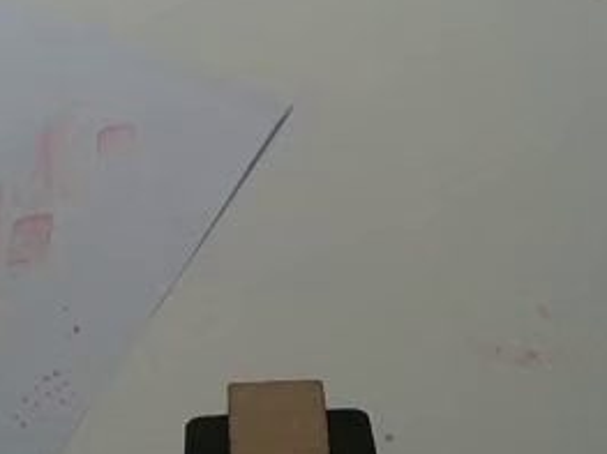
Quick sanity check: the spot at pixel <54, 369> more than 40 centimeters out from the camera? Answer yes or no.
No
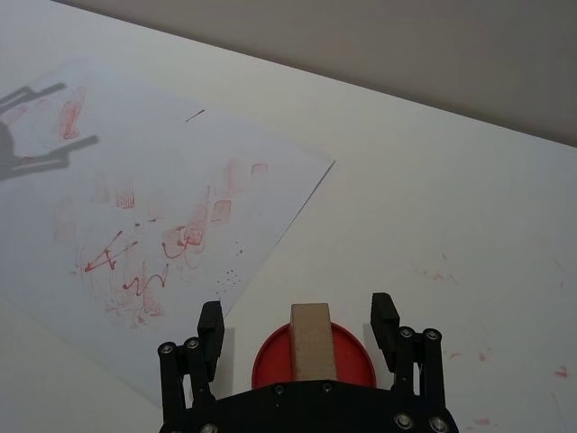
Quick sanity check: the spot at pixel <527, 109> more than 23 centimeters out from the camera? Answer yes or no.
Yes
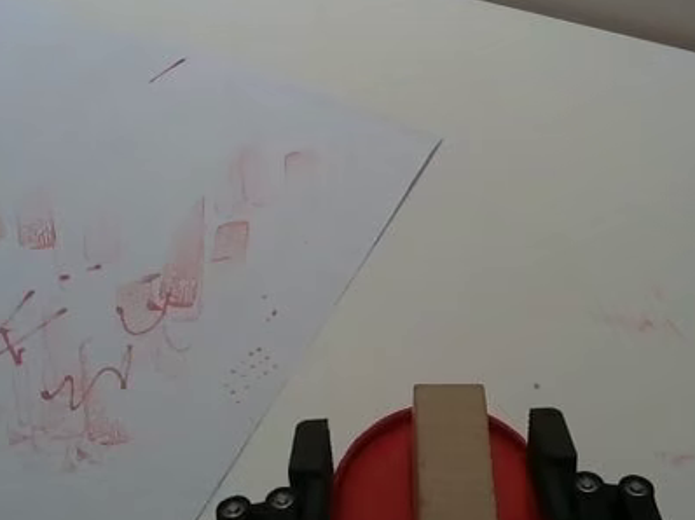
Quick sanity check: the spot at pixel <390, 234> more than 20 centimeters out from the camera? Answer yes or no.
Yes
